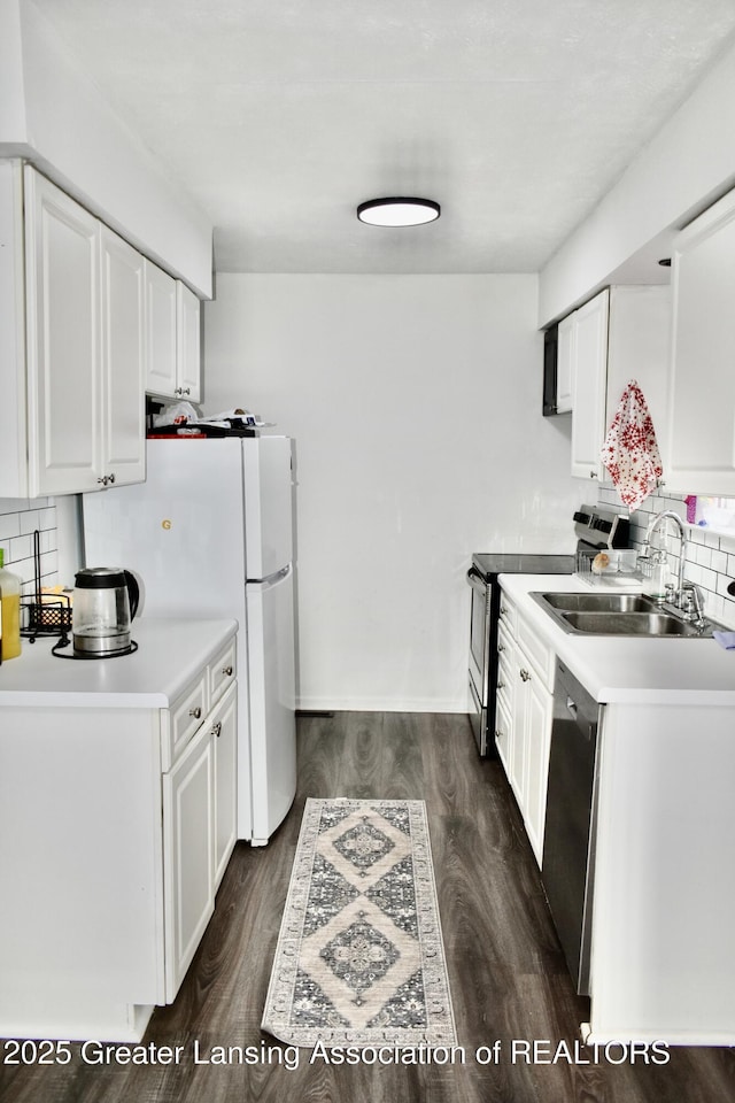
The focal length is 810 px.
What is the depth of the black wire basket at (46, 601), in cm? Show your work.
Opposite edges: (35, 530), (34, 641)
Physical size ~ 34.7 cm
Size in pixels = sqrt((35 - 34)**2 + (641 - 530)**2) = 111 px
Depth = focal length * physical size / size in pixels = 810 * 34.7 / 111 = 253.2 cm
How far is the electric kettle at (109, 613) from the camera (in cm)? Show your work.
Opposite edges: (105, 567), (105, 657)
Physical size ~ 26.0 cm
Size in pixels = 657 - 567 = 90 px
Depth = focal length * physical size / size in pixels = 810 * 26.0 / 90 = 234.0 cm
